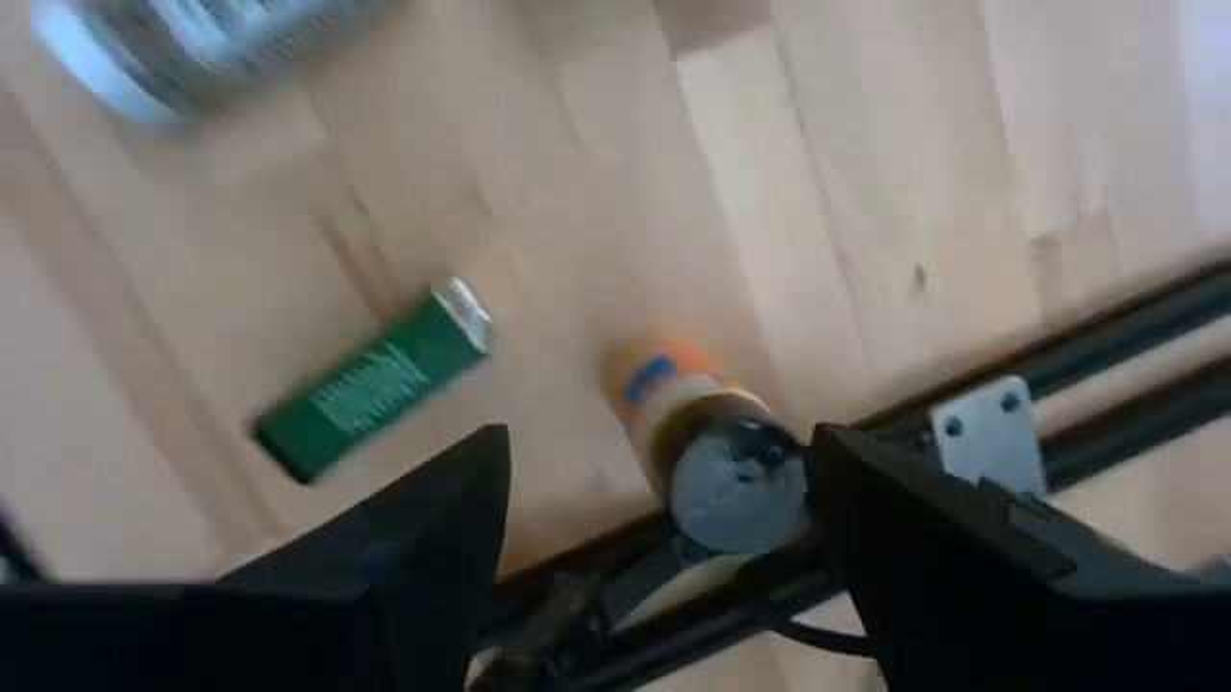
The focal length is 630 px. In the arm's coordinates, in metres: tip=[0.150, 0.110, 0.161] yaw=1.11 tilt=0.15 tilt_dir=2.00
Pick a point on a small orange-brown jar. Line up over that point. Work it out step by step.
Small orange-brown jar: at (697, 446)
Going straight down, the gripper lands at: (598, 297)
Error right in the picture ≈ 0.020 m
Error up in the picture ≈ -0.027 m
Picture right, in the arm's axes = (cos(yaw), sin(yaw)) = (cos(1.11), sin(1.11)) = (0.445, 0.896)
Picture up, in the arm's axes = (-sin(yaw), cos(yaw)) = (-0.896, 0.445)
Move = error right · picture right + error up · picture up = 0.020 · (0.445, 0.896) + (-0.027) · (-0.896, 0.445) = (0.033, 0.006) m
New position = tip + move = (0.150, 0.110) + (0.033, 0.006) = (0.183, 0.116) m
Length of the move = √(0.033² + 0.006²) = 0.034 m
Lined up before the move (within 0.02 m)? 0.034 ≥ 0.02, so no
